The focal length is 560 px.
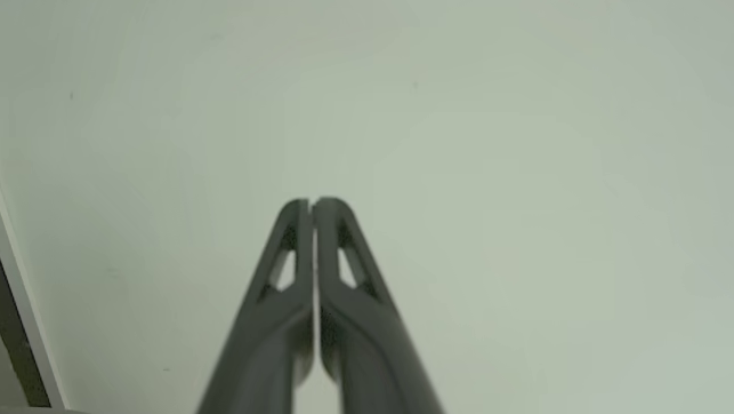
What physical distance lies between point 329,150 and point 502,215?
247 millimetres

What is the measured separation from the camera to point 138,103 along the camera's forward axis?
0.637m

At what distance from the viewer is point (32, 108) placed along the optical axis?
63.0 cm

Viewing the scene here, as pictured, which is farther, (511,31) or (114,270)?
(114,270)

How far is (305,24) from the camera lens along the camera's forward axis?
0.604 m

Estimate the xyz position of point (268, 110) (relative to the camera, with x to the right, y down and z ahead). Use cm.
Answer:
(-11.7, -11.6, 65.6)

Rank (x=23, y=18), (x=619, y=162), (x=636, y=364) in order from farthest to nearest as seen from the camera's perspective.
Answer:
(x=636, y=364) > (x=619, y=162) > (x=23, y=18)

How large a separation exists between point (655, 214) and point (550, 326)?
0.221 metres

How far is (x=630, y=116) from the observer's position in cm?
69.0

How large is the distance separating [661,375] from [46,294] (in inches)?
37.53

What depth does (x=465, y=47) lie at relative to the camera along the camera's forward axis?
2.074 ft

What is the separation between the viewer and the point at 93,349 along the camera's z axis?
2.788 ft

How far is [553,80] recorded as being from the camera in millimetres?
660

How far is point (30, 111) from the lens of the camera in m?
0.631

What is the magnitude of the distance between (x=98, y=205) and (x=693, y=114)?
2.458 feet

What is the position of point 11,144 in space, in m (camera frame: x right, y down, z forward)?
(-0.448, -0.078, 0.652)

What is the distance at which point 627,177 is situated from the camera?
0.735m

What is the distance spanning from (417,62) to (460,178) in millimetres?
167

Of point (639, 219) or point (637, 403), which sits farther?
point (637, 403)

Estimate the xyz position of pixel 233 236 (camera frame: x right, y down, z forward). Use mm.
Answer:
(-182, 40, 750)

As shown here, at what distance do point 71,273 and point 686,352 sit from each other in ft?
3.043

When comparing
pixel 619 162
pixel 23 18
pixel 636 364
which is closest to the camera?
pixel 23 18
